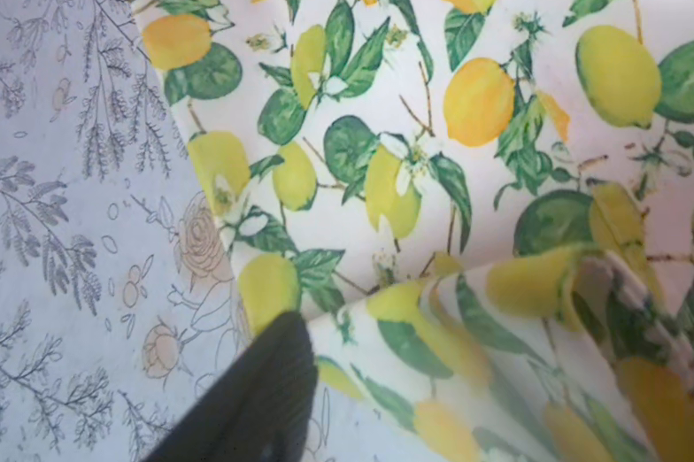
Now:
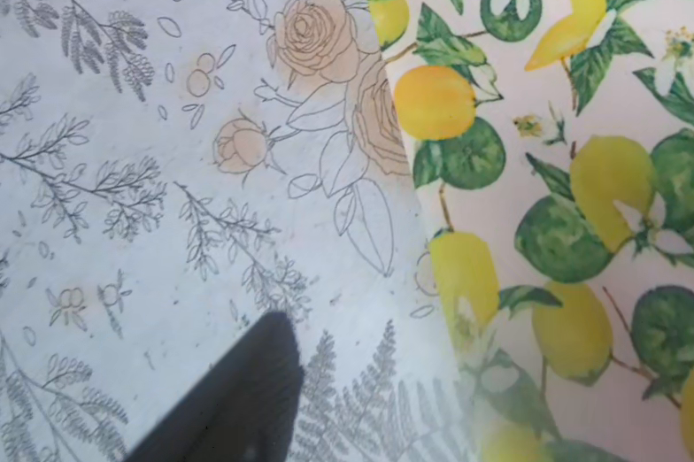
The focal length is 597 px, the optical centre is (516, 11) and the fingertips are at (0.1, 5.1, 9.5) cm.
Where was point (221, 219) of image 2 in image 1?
[151, 423]
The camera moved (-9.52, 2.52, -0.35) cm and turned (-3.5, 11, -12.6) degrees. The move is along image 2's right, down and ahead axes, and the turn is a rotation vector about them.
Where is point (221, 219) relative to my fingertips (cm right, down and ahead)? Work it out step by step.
Match in image 1: (151, 423)
Lens distortion: small
Without the rotation = (151, 423) rotated by (3.5, -11, 12.6) degrees = (-104, 322)
Parallax in x = -104 - 221 = -325 px
Pixels from centre = -104 - 516 = -620 px
Depth = (focal length * move right - pixels from centre * move ahead) / parallax = (597 * (-9.52) - (-620) * (-0.35)) / (-325) = (-5683.44 - 217) / (-325) = -5900.44 / (-325) = 18.2 cm
Right of the camera: about -9.0 cm
Down from the camera: about 5.9 cm
Offset = (right, down, depth) - fingertips = (-9.0, 5.9, 18.2) - (0.1, 5.1, 9.5) = (-9.1, 0.8, 8.7) cm
Between the fingers? no
